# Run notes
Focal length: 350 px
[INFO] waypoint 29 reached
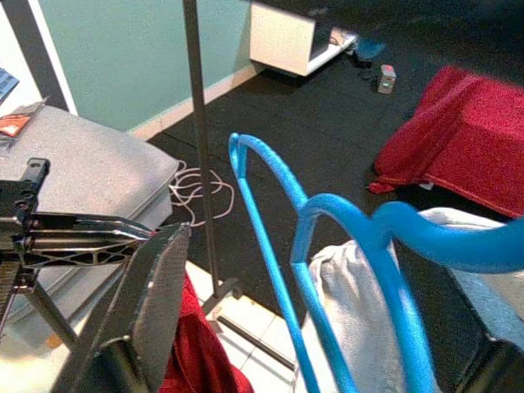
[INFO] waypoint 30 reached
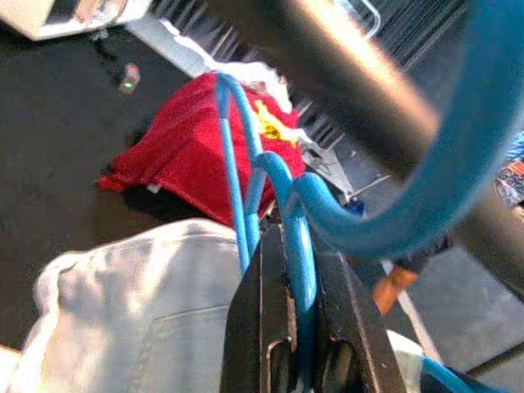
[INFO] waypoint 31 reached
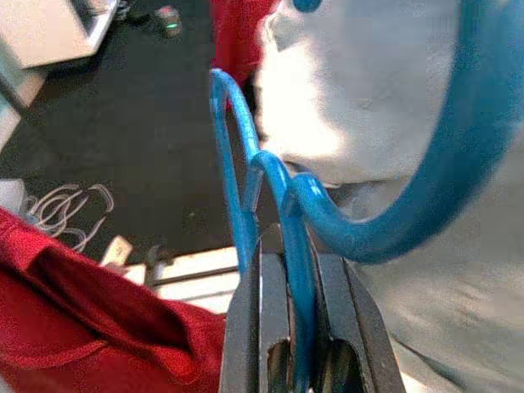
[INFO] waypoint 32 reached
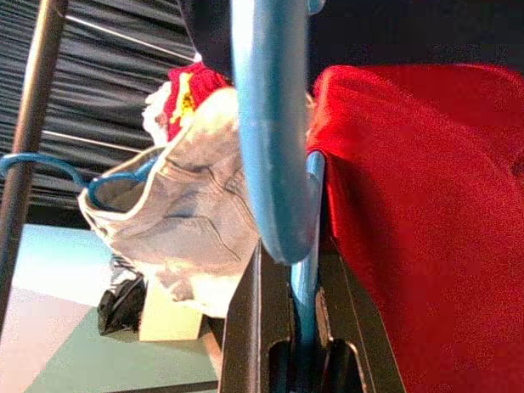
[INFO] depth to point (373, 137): 5 inches
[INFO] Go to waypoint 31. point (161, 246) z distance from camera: 39 inches
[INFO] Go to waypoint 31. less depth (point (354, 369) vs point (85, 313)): point (354, 369)
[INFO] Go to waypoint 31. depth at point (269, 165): 4 inches
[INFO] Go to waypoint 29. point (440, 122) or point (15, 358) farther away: point (440, 122)
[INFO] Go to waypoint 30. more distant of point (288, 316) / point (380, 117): point (380, 117)
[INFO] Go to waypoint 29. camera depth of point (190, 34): 20 inches
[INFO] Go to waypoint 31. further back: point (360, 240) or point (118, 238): point (118, 238)
